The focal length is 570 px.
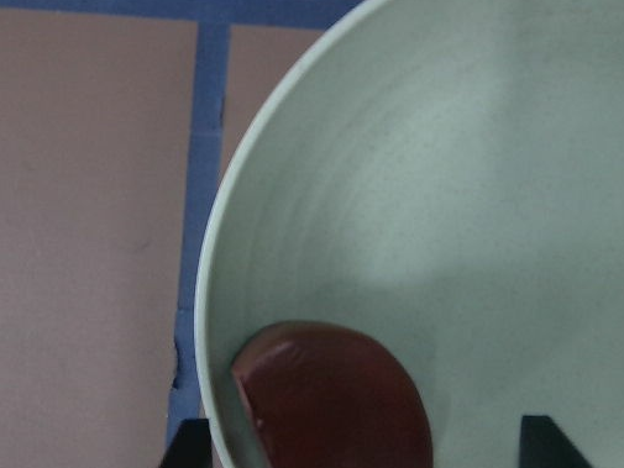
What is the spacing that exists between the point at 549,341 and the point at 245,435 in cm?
8.9

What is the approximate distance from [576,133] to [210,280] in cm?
10.5

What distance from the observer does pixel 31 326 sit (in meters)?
0.19

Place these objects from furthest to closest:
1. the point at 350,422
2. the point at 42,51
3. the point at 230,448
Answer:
the point at 42,51 → the point at 230,448 → the point at 350,422

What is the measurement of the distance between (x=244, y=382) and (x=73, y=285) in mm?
80

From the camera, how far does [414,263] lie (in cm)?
16.3

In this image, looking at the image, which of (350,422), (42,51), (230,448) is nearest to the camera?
(350,422)

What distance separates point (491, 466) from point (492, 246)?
0.07 m

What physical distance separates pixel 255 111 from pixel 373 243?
52 millimetres

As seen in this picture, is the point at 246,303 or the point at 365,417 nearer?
the point at 365,417

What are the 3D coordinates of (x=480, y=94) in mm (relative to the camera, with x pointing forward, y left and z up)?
(153, -45, 38)

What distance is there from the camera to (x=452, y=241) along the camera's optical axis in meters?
0.16

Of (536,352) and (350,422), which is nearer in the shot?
(350,422)

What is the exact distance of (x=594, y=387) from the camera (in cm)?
16.0

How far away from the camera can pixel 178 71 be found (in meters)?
0.17

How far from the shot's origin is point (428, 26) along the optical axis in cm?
14.2

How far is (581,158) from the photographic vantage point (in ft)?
0.50

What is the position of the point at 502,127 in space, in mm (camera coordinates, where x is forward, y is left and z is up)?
(154, -52, 29)

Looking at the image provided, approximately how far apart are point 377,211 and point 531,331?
0.06m

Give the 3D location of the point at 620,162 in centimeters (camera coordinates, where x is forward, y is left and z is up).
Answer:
(15.1, -8.2, 1.9)

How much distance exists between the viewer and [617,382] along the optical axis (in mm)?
158

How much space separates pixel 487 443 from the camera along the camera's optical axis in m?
0.17

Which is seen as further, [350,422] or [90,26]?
[90,26]
